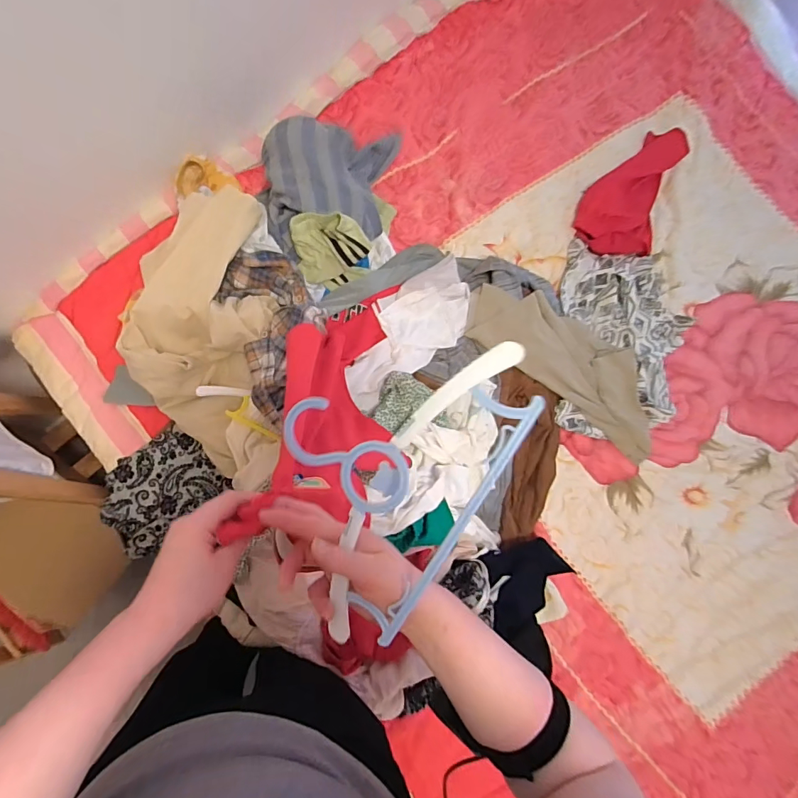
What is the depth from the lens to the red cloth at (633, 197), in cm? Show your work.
Edges: (649, 132), (602, 256)
Actual size parallel to the image plane ≈ 29.2 cm
Size in the image = √((649 − 602)² + (256 − 132)²) = 133 px
Focal length ≈ 440 px
Distance from the camera = focal length × actual size ÷ size in the image = 440 × 29.2 ÷ 133 = 96.6 cm
